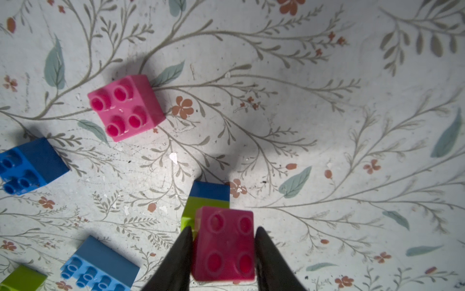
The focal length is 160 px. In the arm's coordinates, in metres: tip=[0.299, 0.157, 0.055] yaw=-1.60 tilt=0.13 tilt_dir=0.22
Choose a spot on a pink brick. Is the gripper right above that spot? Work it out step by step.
Pink brick: pixel (125, 104)
Spot straight below the gripper: (226, 235)
Offset right in the image ≈ -0.064 m
Offset up in the image ≈ 0.066 m
Image right, in the arm's axes = (cos(yaw), sin(yaw)) = (cos(-1.60), sin(-1.60)) = (-0.029, -1.000)
Image up, in the arm's axes = (-sin(yaw), cos(yaw)) = (1.000, -0.029)
Move = offset right × image right + offset up × image up = -0.064 × (-0.029, -1.000) + 0.066 × (1.000, -0.029) = (0.068, 0.062) m
New position = tip + move = (0.299, 0.157) + (0.068, 0.062) = (0.367, 0.219) m
Length of the move = √(0.068² + 0.062²) = 0.092 m
Lined up (within 0.02 m)? 0.092 ≥ 0.02, so no
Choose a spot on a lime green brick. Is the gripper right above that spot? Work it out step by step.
Lime green brick: pixel (196, 202)
Spot straight below the gripper: (226, 235)
Offset right in the image ≈ -0.023 m
Offset up in the image ≈ 0.001 m
Image right, in the arm's axes = (cos(yaw), sin(yaw)) = (cos(-1.60), sin(-1.60)) = (-0.029, -1.000)
Image up, in the arm's axes = (-sin(yaw), cos(yaw)) = (1.000, -0.029)
Move = offset right × image right + offset up × image up = -0.023 × (-0.029, -1.000) + 0.001 × (1.000, -0.029) = (0.002, 0.023) m
New position = tip + move = (0.299, 0.157) + (0.002, 0.023) = (0.301, 0.180) m
Length of the move = √(0.002² + 0.023²) = 0.023 m
Lined up (within 0.02 m)? 0.023 ≥ 0.02, so no
